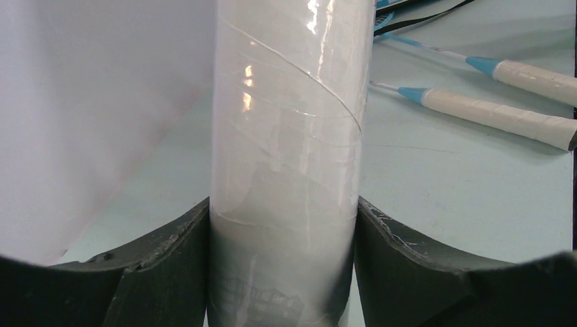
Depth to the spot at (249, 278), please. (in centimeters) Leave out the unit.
9.9
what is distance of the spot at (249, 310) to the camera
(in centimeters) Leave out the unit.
10.0
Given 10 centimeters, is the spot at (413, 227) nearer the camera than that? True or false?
false
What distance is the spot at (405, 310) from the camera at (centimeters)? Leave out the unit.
7.6
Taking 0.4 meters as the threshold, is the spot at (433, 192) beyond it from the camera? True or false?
false
